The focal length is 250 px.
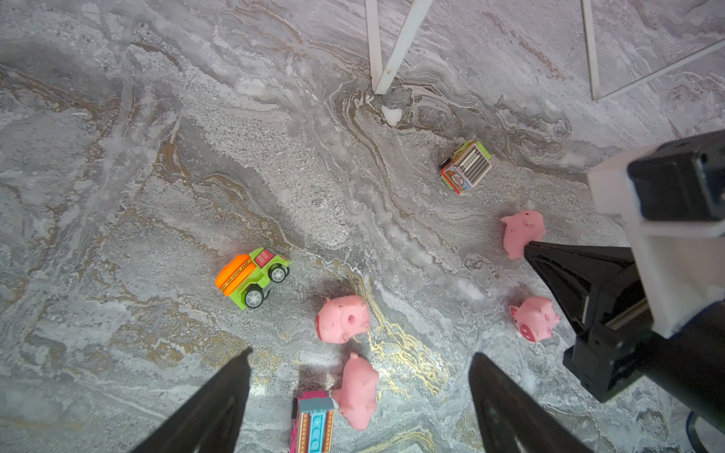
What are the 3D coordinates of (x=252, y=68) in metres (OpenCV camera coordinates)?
(-0.094, -0.125, 0.222)

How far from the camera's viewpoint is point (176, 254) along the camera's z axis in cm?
19.9

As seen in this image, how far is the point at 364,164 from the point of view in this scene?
23.9 centimetres

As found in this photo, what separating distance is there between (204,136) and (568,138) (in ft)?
1.259

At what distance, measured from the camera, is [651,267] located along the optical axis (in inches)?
5.20

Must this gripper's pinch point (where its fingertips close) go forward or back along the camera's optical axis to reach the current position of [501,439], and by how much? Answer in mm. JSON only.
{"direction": "back", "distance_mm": 17}

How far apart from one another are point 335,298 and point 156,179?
169 millimetres

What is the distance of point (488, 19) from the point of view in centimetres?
28.4

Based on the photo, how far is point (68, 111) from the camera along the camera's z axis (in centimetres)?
18.9

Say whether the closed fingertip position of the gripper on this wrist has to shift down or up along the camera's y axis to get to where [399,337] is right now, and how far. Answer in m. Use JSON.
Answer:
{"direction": "down", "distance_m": 0.049}

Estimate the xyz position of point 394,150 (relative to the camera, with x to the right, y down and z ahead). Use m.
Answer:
(0.034, -0.066, 0.247)

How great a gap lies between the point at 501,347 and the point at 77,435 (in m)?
0.352

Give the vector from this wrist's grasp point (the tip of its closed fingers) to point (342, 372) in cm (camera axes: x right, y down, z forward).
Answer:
(-1.5, 7.2, 12.6)

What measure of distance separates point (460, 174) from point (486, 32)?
17.8 centimetres

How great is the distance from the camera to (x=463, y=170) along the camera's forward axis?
8.69 inches

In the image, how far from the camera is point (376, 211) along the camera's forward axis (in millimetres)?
239

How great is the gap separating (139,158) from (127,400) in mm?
169

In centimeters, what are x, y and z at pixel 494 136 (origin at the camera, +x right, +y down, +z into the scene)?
(14.5, -8.7, 27.5)

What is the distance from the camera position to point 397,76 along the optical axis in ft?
0.832

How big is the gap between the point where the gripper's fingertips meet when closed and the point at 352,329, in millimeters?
108

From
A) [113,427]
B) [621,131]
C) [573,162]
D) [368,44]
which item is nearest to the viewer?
[113,427]

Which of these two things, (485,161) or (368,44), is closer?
(485,161)

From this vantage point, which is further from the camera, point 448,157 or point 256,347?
point 448,157

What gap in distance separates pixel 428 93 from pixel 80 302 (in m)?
0.333

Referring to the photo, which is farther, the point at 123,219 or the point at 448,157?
the point at 448,157

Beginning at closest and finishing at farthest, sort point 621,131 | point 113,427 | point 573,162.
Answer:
point 113,427, point 573,162, point 621,131

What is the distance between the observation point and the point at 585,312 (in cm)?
17.6
